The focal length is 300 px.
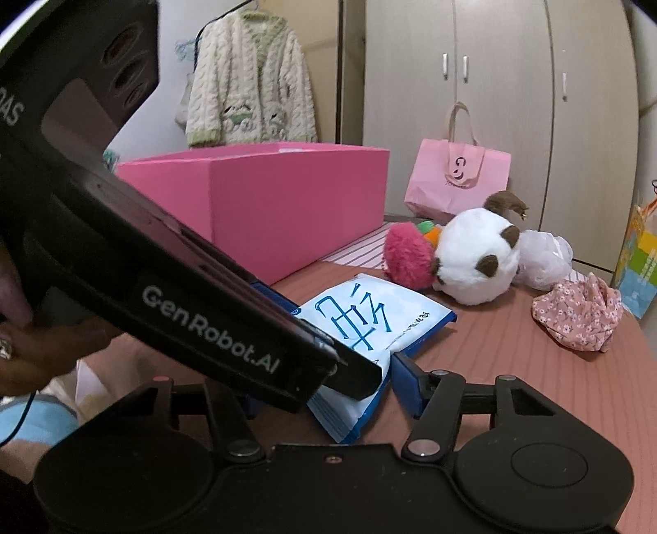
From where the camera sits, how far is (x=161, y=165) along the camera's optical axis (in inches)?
7.87

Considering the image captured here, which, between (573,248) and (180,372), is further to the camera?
(573,248)

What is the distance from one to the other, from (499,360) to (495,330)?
0.037 m

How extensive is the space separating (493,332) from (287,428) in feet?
0.537

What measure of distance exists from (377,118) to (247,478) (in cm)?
119.7

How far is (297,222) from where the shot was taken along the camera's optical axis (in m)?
0.261

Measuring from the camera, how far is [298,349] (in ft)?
0.234

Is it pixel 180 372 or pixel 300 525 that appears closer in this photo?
pixel 300 525

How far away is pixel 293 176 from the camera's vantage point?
23.7 cm

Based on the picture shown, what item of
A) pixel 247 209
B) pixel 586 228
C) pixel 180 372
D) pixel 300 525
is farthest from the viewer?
pixel 586 228

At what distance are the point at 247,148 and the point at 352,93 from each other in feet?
3.439

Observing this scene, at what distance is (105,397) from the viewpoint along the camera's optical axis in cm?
12.6

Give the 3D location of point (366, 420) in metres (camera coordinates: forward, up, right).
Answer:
(0.129, -0.058, 0.015)

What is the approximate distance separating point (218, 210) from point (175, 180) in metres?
0.050

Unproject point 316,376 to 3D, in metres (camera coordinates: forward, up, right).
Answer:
(0.076, -0.022, -0.004)

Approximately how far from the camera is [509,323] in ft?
0.716

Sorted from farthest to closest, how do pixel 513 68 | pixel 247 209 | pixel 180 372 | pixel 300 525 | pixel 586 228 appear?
pixel 586 228 > pixel 513 68 > pixel 247 209 > pixel 180 372 > pixel 300 525

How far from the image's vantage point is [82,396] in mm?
118

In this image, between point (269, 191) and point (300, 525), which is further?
point (269, 191)

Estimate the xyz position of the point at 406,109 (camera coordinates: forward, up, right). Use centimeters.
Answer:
(94.7, 65.5, 26.6)

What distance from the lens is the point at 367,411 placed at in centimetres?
12.9

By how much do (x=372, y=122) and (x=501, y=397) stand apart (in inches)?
46.09

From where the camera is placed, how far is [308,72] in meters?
1.097
